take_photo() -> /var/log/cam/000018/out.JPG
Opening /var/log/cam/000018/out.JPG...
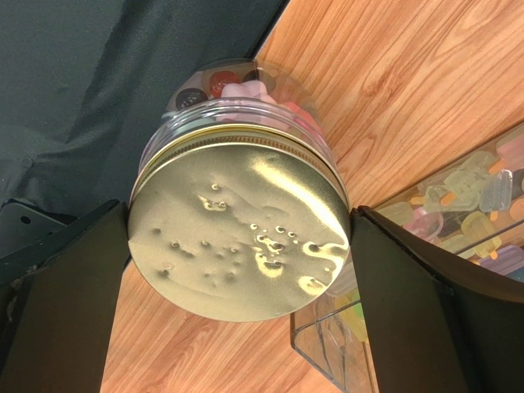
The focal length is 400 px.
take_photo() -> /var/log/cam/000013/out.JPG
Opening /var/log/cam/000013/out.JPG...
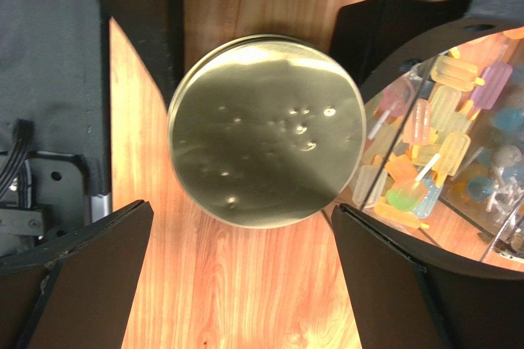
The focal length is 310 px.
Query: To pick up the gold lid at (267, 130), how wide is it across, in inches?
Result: 3.2 inches.
